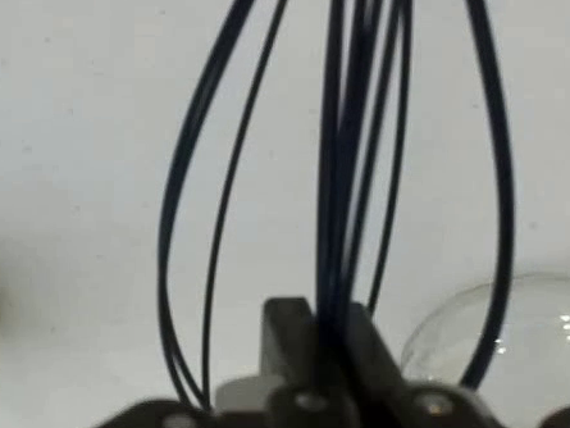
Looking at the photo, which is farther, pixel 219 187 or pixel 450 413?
pixel 219 187

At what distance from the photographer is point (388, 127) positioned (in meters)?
0.293

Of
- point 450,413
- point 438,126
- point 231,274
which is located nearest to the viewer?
point 450,413

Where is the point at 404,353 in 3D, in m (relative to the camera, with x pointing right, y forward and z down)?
(0.042, 0.346, 0.050)

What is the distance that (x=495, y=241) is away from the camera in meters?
0.316

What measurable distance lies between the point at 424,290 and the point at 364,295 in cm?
2.0

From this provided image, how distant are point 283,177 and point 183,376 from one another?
0.101 meters

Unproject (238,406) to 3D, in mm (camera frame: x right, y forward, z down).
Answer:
(-7, 140, 29)

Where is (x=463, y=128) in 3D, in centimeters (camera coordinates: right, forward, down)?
(5.2, 29.1, -2.5)

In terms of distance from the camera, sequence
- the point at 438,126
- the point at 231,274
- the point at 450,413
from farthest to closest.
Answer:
the point at 231,274, the point at 438,126, the point at 450,413

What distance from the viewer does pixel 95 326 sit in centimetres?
35.5

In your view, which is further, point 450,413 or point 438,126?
point 438,126

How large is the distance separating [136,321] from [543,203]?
0.491 feet

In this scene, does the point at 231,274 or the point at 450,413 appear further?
the point at 231,274

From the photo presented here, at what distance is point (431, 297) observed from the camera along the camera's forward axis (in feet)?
1.090

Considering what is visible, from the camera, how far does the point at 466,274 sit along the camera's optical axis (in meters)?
0.325

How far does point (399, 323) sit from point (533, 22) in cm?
11.8

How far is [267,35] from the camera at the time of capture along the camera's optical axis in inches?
10.84

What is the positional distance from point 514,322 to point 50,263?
162mm

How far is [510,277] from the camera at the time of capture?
314 millimetres

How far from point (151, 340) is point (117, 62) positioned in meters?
0.119

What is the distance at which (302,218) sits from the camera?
12.44 inches

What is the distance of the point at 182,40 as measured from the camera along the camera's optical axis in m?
0.279
